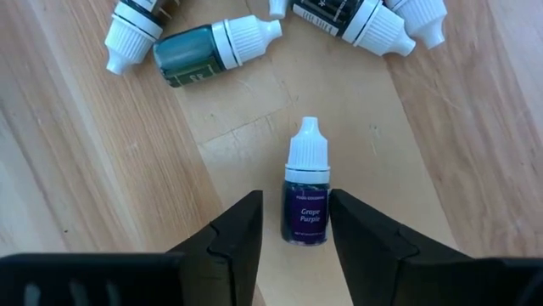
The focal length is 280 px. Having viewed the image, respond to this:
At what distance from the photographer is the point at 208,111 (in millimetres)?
119

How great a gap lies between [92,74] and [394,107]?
0.132m

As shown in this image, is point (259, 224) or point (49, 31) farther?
point (49, 31)

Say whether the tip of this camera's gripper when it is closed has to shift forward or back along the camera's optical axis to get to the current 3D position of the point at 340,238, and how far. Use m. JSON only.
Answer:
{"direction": "back", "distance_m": 0.018}

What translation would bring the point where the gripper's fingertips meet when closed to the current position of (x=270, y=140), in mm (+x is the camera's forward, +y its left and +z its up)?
(9, 11, 25)

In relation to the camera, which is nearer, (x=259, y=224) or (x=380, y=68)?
(x=259, y=224)

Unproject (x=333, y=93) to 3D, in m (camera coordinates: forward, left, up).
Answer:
(0.116, -0.025, 0.026)

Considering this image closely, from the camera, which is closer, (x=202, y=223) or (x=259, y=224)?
(x=259, y=224)

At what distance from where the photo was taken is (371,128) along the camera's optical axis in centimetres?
11.6

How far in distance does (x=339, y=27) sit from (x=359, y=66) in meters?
0.020

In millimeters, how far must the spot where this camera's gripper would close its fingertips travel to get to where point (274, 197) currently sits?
14

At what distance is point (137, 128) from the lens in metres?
0.121

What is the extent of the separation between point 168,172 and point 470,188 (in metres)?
0.131

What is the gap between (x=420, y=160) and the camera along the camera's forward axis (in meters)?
0.116

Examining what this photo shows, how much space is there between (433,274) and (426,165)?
7.9 cm

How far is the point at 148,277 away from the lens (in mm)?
35

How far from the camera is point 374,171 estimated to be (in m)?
0.117

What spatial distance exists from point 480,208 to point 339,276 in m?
0.067

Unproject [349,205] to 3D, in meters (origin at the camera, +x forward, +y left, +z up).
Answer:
(0.088, -0.024, -0.016)

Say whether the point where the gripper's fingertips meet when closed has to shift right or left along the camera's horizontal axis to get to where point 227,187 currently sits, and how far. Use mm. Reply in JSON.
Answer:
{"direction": "left", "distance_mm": 30}

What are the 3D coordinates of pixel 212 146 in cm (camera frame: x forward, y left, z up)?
(12.0, 2.7, 0.4)

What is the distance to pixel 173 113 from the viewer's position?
0.120 m

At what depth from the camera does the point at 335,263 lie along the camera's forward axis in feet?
0.397

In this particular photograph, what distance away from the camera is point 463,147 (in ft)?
0.376

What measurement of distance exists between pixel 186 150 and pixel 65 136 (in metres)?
0.056
